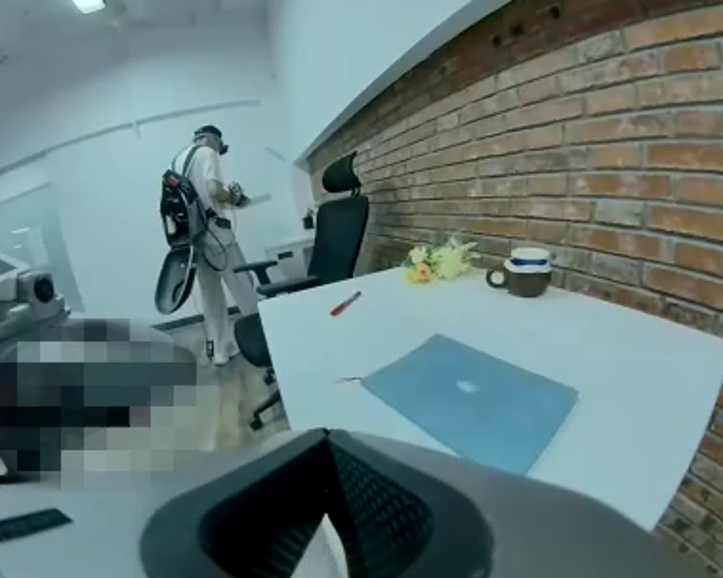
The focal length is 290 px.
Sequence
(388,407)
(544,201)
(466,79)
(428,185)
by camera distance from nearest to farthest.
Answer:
1. (388,407)
2. (544,201)
3. (466,79)
4. (428,185)

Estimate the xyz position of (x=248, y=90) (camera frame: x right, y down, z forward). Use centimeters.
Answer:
(-108.7, -199.6, 242.6)

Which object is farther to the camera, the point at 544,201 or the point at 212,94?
the point at 212,94

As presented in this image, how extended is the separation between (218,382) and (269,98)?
2.685 metres

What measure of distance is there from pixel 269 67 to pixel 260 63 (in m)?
0.106

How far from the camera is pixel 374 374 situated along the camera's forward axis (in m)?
0.388

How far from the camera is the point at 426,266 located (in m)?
0.731

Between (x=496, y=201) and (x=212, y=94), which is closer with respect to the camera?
(x=496, y=201)

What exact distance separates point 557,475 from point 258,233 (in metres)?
2.960

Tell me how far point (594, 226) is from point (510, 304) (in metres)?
0.293

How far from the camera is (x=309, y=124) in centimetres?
186.4

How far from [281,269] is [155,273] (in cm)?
141.1

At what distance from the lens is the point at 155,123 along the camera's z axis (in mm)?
2149

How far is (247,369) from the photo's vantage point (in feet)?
6.034

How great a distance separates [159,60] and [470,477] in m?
3.576

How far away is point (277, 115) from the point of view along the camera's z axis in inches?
102.39

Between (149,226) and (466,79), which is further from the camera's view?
(149,226)

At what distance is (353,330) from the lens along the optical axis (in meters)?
0.530

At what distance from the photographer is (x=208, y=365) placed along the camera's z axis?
1.934 meters

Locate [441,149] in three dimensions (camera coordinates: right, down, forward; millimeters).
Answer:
(296, -504, 985)

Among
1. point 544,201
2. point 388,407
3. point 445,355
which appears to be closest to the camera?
point 388,407

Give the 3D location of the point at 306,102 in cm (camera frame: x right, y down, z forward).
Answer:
(-37.0, -132.7, 181.5)

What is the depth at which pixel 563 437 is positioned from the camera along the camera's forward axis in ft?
0.773
